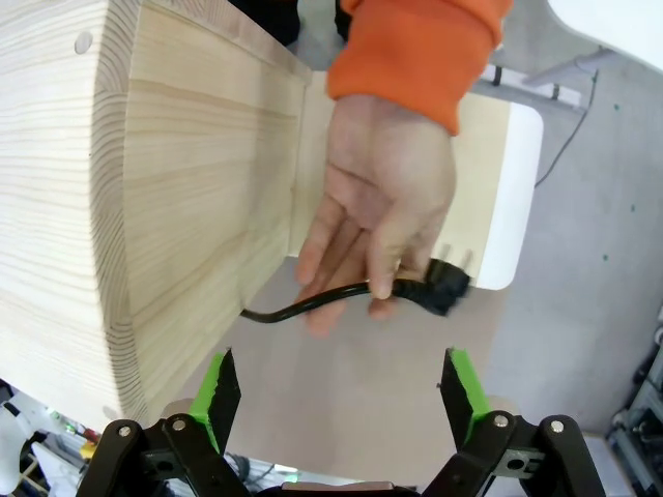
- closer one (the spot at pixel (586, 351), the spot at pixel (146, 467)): spot at pixel (146, 467)
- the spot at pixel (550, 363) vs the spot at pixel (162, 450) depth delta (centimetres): 133.8
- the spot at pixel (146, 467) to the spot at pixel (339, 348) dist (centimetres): 41.8
